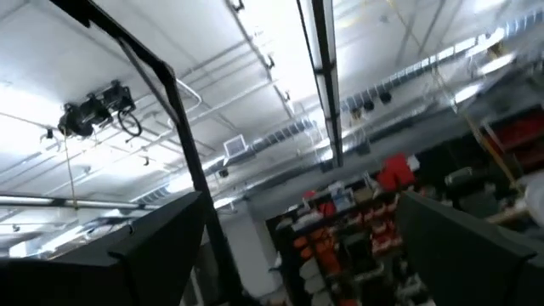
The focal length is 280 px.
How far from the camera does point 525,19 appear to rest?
4165 millimetres

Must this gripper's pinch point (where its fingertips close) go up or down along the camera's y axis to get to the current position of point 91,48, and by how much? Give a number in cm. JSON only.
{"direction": "up", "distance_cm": 90.0}

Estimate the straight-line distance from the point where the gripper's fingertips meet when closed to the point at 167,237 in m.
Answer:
0.053

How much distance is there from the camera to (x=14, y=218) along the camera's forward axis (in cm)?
376.6

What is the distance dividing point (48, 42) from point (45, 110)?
0.828 m

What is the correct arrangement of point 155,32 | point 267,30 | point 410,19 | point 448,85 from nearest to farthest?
point 155,32 → point 267,30 → point 410,19 → point 448,85

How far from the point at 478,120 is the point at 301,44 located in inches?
149.30

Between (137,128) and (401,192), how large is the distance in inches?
117.53

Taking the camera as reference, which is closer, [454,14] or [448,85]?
[454,14]

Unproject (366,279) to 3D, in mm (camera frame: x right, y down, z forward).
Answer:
(205, 276, 604)

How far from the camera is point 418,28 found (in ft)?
12.195

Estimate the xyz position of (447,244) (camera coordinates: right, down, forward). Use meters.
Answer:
(0.049, 0.026, 0.078)

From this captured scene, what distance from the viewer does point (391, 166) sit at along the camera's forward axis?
7.527 ft

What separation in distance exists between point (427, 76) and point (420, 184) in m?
3.280

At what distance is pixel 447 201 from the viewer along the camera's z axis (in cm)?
215.0

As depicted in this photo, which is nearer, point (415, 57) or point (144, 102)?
point (144, 102)

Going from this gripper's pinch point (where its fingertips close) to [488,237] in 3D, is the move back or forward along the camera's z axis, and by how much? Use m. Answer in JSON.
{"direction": "back", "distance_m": 0.043}

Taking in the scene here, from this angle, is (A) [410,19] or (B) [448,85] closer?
(A) [410,19]

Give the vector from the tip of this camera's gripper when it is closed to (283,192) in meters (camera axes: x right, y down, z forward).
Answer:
(0.175, 0.734, 5.385)

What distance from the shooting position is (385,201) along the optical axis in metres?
2.244

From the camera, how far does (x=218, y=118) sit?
142.30 inches

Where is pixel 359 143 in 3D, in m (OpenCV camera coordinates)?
(1.608, -0.221, 5.188)

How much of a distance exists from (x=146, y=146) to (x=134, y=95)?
3.237ft

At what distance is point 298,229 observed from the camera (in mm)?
2785

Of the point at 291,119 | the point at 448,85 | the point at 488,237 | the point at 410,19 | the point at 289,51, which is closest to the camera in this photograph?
the point at 488,237

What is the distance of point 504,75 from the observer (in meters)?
4.775

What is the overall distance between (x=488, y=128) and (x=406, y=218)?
5440mm
